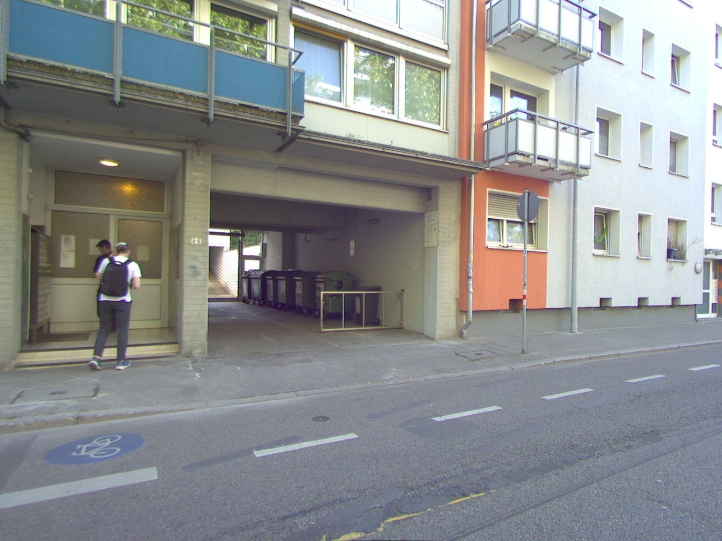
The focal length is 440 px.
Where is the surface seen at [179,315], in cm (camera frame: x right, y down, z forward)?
(-301, 73, 761)

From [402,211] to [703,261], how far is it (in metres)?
13.2

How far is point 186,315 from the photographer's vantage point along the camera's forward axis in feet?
25.0

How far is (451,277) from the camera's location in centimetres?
1017

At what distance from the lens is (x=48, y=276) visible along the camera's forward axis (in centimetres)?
889

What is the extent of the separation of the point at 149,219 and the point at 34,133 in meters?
2.80

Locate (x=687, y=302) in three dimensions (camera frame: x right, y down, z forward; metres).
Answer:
(11.49, 1.09, 14.96)

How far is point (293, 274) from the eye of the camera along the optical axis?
1513 cm

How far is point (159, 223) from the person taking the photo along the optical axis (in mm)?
9725

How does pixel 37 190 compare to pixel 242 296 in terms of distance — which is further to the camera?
pixel 242 296

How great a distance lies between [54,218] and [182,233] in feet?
10.4

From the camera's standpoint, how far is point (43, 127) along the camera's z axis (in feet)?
22.6

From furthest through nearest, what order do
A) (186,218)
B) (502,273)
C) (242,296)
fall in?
(242,296) → (502,273) → (186,218)

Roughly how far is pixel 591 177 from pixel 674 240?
505 centimetres

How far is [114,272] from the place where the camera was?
651 centimetres

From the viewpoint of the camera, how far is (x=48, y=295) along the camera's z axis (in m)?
8.88

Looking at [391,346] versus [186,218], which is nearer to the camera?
[186,218]

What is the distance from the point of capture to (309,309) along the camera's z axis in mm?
15740

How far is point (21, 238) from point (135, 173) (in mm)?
2875

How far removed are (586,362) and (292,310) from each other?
9.75 meters

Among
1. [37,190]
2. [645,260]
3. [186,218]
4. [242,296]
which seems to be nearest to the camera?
[186,218]

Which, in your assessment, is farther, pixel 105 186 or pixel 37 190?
pixel 105 186

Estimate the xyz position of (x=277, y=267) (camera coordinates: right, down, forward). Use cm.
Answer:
(-358, -14, 1945)
